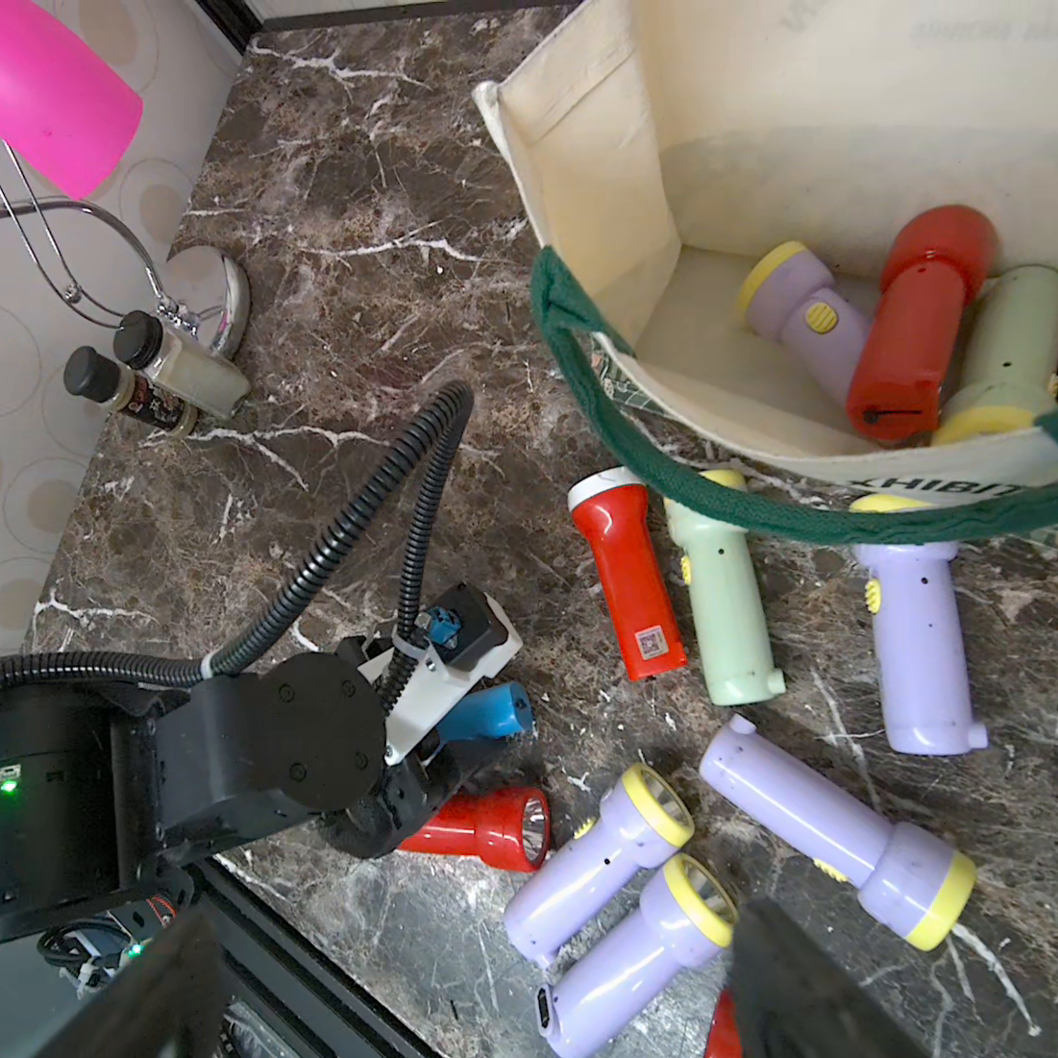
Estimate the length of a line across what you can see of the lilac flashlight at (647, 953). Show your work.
Physical size ≈ 12.3 cm
Endpoints: (552, 1048), (718, 883)
Size in pixels = sqrt((718 - 552)^2 + (1048 - 883)^2) = 234 px
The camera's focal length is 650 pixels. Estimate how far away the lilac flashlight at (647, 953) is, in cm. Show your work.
Depth = focal length * physical size / size in pixels = 650 * 12.3 / 234 = 34.2 cm
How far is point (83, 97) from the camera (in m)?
0.405
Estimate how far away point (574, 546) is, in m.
0.432
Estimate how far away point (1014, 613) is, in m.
0.324
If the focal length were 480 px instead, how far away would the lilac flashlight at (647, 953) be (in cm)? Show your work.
Depth = focal length * physical size / size in pixels = 480 * 12.3 / 234 = 25.2 cm
